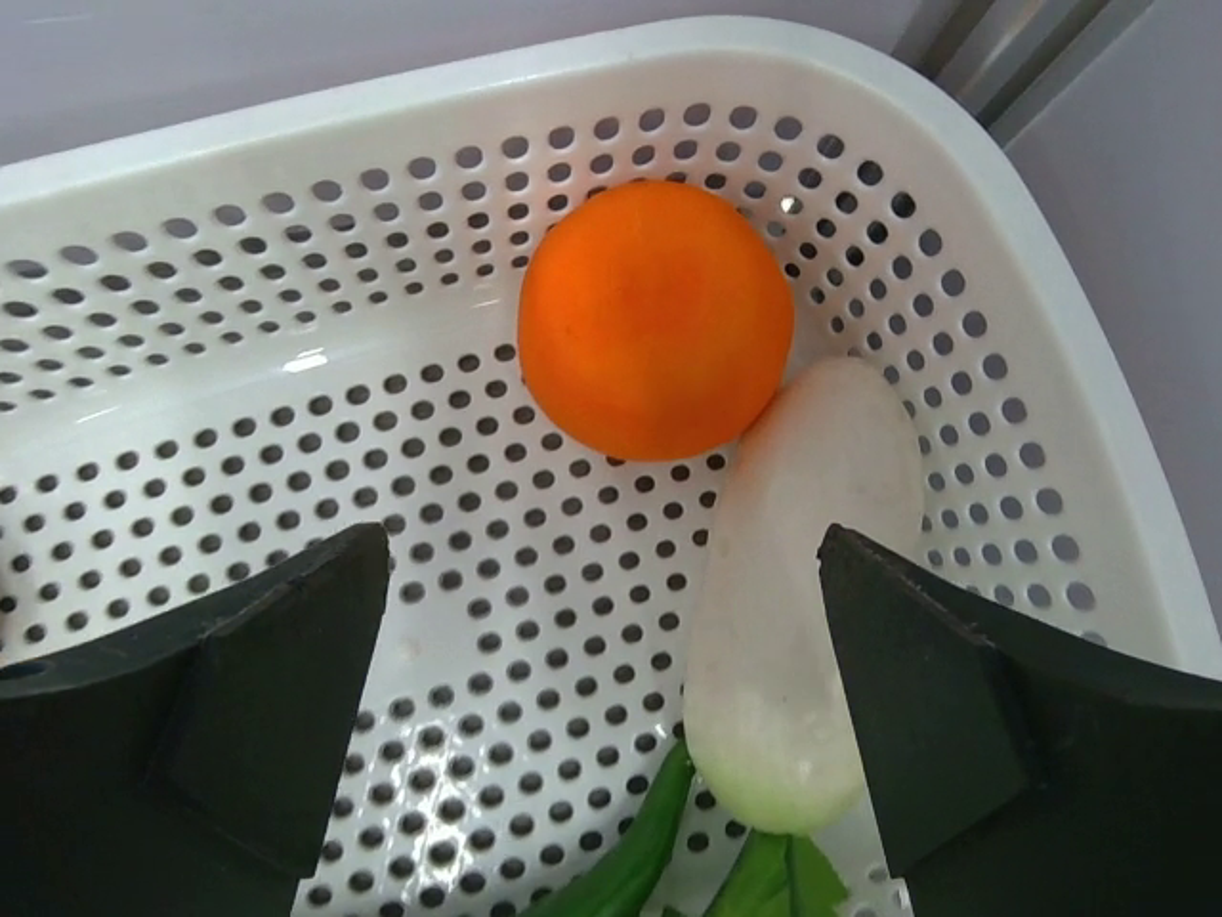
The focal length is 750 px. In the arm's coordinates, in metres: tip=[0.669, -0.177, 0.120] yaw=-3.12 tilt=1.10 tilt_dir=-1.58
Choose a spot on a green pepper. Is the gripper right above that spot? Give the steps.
Green pepper: at (621, 879)
Where the gripper would land: (586, 575)
Gap right in the picture ≈ 0.010 m
Gap up in the picture ≈ -0.083 m
Picture right, in the arm's axes = (cos(yaw), sin(yaw)) = (cos(-3.12), sin(-3.12)) = (-1.000, -0.022)
Picture up, in the arm's axes = (-sin(yaw), cos(yaw)) = (0.022, -1.000)
Move = gap right × picture right + gap up × picture up = 0.010 × (-1.000, -0.022) + (-0.083) × (0.022, -1.000) = (-0.012, 0.083) m
Target = tip + move = (0.669, -0.177) + (-0.012, 0.083) = (0.657, -0.094) m
Distance to move = √((-0.012)² + 0.083²) = 0.084 m
Lined up (within 0.02 m)? 0.084 ≥ 0.02, so no
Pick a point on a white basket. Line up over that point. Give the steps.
White basket: at (256, 304)
Where the gripper would land: (586, 575)
Gap right in the picture ≈ -0.097 m
Gap up in the picture ≈ 0.073 m
Picture right, in the arm's axes = (cos(yaw), sin(yaw)) = (cos(-3.12), sin(-3.12)) = (-1.000, -0.022)
Picture up, in the arm's axes = (-sin(yaw), cos(yaw)) = (0.022, -1.000)
Move = gap right × picture right + gap up × picture up = -0.097 × (-1.000, -0.022) + 0.073 × (0.022, -1.000) = (0.099, -0.071) m
Target = tip + move = (0.669, -0.177) + (0.099, -0.071) = (0.768, -0.248) m
Distance to move = √(0.099² + (-0.071)²) = 0.122 m
Lined up before the move (within 0.02 m)? 0.122 ≥ 0.02, so no
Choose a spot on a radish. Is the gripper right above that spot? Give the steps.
Radish: at (829, 457)
Where the gripper would land: (586, 575)
Gap right in the picture ≈ 0.060 m
Gap up in the picture ≈ 0.027 m
Picture right, in the arm's axes = (cos(yaw), sin(yaw)) = (cos(-3.12), sin(-3.12)) = (-1.000, -0.022)
Picture up, in the arm's axes = (-sin(yaw), cos(yaw)) = (0.022, -1.000)
Move = gap right × picture right + gap up × picture up = 0.060 × (-1.000, -0.022) + 0.027 × (0.022, -1.000) = (-0.059, -0.028) m
Target = tip + move = (0.669, -0.177) + (-0.059, -0.028) = (0.610, -0.205) m
Distance to move = √((-0.059)² + (-0.028)²) = 0.065 m
Lined up (within 0.02 m)? 0.065 ≥ 0.02, so no
